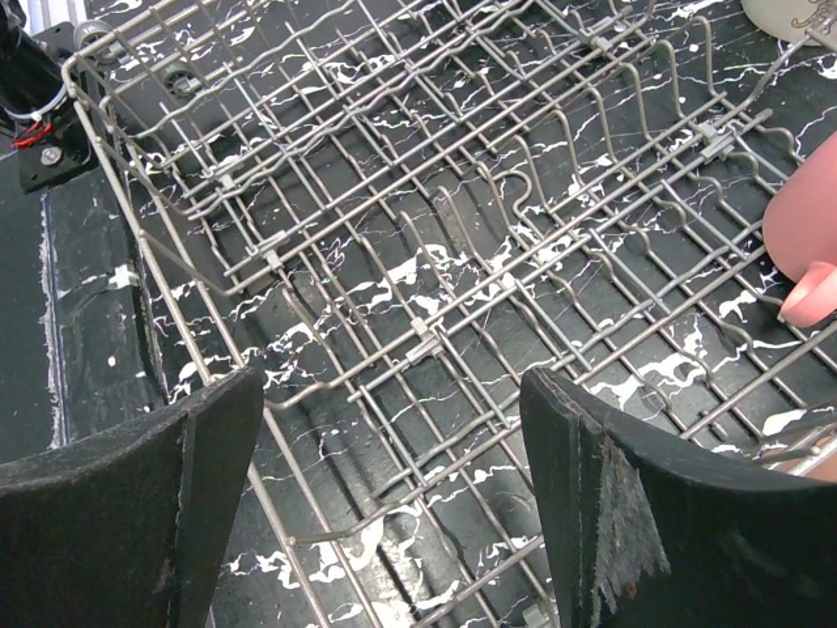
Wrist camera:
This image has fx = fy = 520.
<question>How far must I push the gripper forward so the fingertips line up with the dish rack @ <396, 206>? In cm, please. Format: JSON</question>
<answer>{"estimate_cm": 21.6}</answer>
